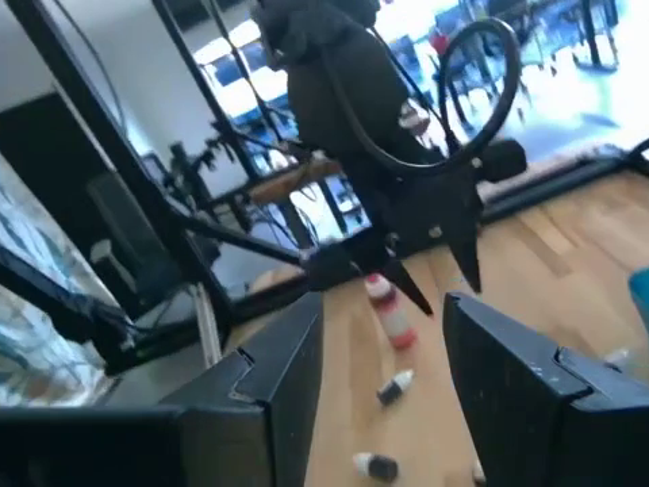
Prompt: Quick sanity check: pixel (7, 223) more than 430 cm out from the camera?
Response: nope

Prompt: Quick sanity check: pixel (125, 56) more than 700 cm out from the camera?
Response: nope

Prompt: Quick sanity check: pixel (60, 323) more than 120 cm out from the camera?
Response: nope

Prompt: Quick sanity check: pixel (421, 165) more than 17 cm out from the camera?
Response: yep

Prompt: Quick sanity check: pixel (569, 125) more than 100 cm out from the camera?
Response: yep

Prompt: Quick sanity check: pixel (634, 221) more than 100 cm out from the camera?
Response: nope

